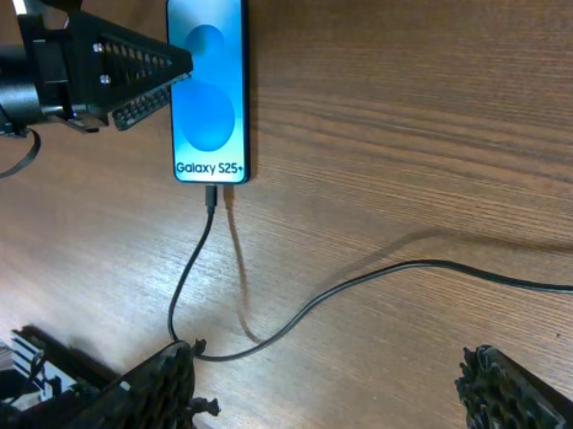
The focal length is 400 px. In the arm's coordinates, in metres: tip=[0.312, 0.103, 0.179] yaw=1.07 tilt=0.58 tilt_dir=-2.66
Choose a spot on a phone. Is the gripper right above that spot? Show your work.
Phone: pixel (205, 21)
Going straight down, the gripper lands at: (469, 243)
Gap right in the image: about -0.219 m
Gap up in the image: about 0.173 m
Image right, in the arm's axes = (cos(yaw), sin(yaw)) = (cos(1.07), sin(1.07)) = (0.480, 0.877)
Image up, in the arm's axes = (-sin(yaw), cos(yaw)) = (-0.877, 0.480)
Move = gap right * image right + gap up * image up = -0.219 * (0.480, 0.877) + 0.173 * (-0.877, 0.480) = (-0.257, -0.109) m
New position = tip + move = (0.312, 0.103) + (-0.257, -0.109) = (0.055, -0.006) m
Distance to move = sqrt((-0.257)^2 + (-0.109)^2) = 0.279 m
Lined up (within 0.02 m)? 0.279 >= 0.02, so no
